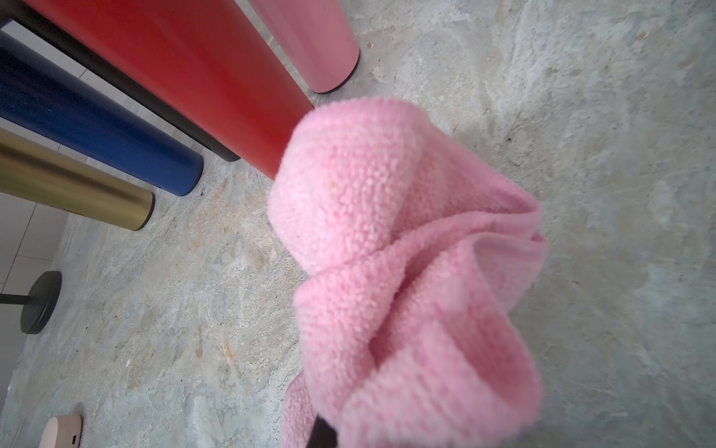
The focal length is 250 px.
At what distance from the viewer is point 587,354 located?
125 mm

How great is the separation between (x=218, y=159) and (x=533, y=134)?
0.347 metres

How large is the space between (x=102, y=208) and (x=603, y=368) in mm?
529

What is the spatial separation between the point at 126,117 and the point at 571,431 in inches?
17.65

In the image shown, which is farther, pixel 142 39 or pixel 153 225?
pixel 153 225

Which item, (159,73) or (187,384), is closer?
(159,73)

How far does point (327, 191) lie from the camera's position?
2.44 inches

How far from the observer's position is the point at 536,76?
173 millimetres

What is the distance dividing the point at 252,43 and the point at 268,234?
5.82 inches

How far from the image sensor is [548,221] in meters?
0.147

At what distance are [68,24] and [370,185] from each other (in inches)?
6.36

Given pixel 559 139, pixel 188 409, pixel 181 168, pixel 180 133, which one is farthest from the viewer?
pixel 180 133

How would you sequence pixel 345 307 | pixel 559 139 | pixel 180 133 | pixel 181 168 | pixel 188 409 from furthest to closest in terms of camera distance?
pixel 180 133 → pixel 181 168 → pixel 188 409 → pixel 559 139 → pixel 345 307

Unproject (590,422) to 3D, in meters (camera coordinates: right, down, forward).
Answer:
(0.115, 0.081, 0.118)

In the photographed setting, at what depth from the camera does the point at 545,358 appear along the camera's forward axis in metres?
0.131

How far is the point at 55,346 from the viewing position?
1.395 feet

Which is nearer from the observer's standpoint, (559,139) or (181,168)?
(559,139)

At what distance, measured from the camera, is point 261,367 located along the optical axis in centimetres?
21.4

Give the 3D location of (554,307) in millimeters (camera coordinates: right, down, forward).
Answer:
(112, 35, 135)

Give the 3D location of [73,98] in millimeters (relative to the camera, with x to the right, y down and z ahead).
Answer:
(-269, -129, 247)

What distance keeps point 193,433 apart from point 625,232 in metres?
0.347

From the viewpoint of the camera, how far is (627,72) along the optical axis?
149 millimetres

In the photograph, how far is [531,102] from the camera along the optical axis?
0.170 m
